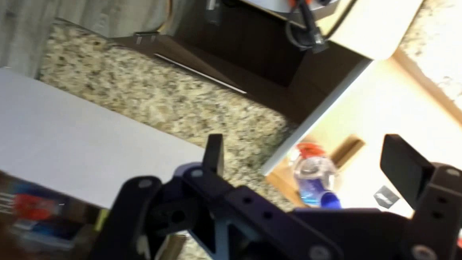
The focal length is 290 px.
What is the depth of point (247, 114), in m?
0.549
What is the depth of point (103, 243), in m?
0.081
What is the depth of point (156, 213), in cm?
10.4
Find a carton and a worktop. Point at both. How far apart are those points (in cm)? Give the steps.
Carton: pixel (348, 152), depth ≈ 57.7 cm
Worktop: pixel (152, 89), depth ≈ 53.9 cm
Difference in the image plane ≈ 39.2 cm
Depth difference = 57.7 - 53.9 = 3.8 cm
Straight-line distance = sqrt(difference in the image plane^2 + depth difference^2) = sqrt(39.2^2 + 3.8^2) = 39.4 cm
